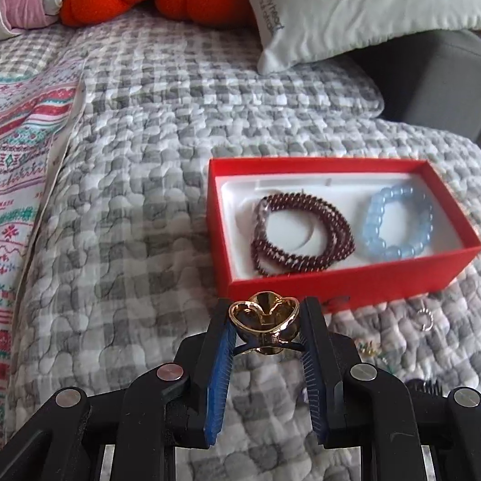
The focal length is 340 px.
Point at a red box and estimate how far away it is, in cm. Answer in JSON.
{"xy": [393, 280], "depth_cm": 20.2}
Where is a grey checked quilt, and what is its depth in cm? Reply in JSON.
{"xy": [121, 278], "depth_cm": 20.7}
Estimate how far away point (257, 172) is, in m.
0.230
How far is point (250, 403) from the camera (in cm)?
16.9
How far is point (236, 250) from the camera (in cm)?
19.3
